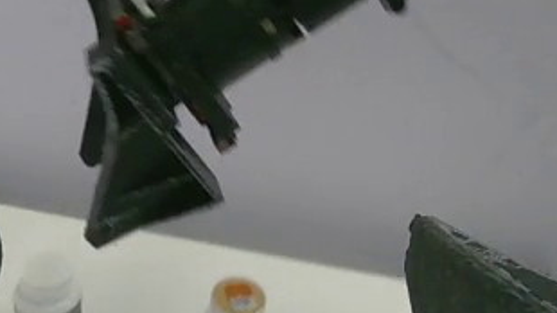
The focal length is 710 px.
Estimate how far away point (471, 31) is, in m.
0.58
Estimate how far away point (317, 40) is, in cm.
61.0
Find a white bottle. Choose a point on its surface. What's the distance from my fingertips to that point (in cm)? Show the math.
Where the fingertips would meet: pixel (197, 233), depth: about 14.9 cm
White bottle: pixel (45, 301), depth: about 50.9 cm
Ahead = object depth - fingertip depth = 50.9 - 14.9 = 36.0 cm
Right of the fingertips: about -10.9 cm
Down from the fingertips: about 9.3 cm
Straight-line distance = sqrt(ahead^2 + right^2 + down^2) = sqrt(36.0^2 + (-10.9)^2 + 9.3^2) = 38.7 cm
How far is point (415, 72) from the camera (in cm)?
60.9
